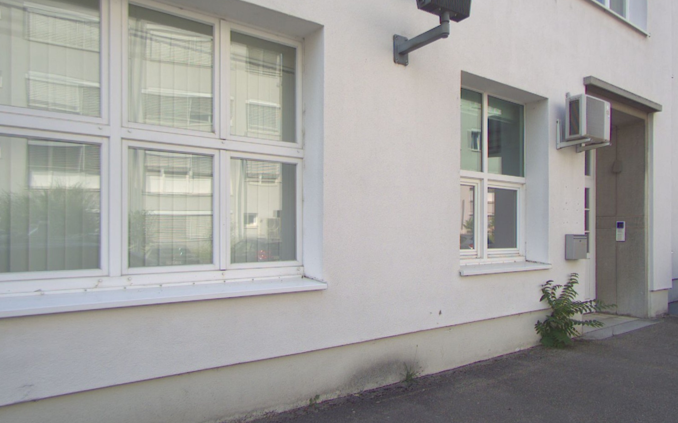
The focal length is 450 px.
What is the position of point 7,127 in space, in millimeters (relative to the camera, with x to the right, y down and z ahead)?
(-2107, -511, 2850)

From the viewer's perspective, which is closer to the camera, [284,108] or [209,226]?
[209,226]

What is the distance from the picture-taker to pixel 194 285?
3.51m

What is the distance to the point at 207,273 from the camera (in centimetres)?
359

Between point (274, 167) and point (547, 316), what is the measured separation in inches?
152

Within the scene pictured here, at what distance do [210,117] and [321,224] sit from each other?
1240mm

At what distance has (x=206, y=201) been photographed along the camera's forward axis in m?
3.61

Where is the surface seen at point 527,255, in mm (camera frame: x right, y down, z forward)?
(2526, 565, 6102)

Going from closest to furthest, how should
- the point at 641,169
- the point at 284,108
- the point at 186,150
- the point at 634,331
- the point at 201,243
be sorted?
the point at 186,150 → the point at 201,243 → the point at 284,108 → the point at 634,331 → the point at 641,169

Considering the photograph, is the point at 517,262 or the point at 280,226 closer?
the point at 280,226

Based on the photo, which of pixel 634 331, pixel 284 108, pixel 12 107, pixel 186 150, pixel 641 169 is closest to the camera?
pixel 12 107

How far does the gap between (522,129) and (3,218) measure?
581 centimetres

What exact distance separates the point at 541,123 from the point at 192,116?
176 inches

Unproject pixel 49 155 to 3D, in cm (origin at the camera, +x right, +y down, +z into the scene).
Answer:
(-209, -39, 323)

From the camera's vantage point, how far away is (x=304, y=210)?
4.00 m

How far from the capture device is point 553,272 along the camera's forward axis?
6.06 m

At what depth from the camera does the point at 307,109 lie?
13.1 ft

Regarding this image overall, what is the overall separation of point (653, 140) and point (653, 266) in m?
2.14

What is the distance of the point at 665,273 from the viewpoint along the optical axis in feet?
27.2

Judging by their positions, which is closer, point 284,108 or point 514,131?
point 284,108

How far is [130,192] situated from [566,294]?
5.58 metres

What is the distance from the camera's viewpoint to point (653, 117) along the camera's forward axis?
813 cm

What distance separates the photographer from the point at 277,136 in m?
4.38
